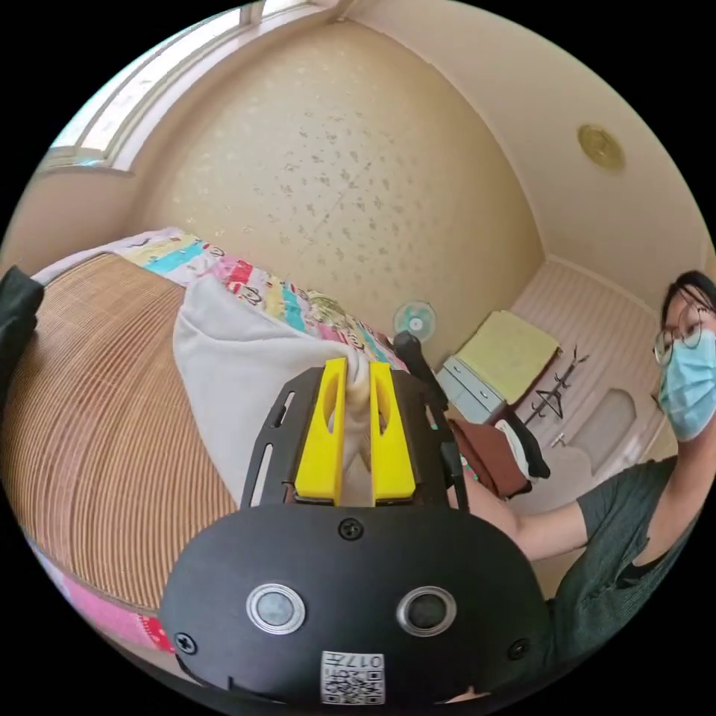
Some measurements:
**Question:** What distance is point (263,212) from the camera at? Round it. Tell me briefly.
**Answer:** Somewhere near 1.2 m.

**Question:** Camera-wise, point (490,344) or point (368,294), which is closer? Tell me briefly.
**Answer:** Point (368,294) sits closer.

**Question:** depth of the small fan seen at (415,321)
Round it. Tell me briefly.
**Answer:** I'd say 1.8 m.

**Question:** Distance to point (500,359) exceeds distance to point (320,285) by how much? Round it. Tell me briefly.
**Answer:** That's about 0.6 m.

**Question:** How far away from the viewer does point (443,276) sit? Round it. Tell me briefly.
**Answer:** Approximately 2.0 m.

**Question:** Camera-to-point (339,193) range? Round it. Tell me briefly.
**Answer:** 1.3 m, roughly.

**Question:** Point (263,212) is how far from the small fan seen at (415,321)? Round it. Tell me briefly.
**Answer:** Estimated: 1.5 m.

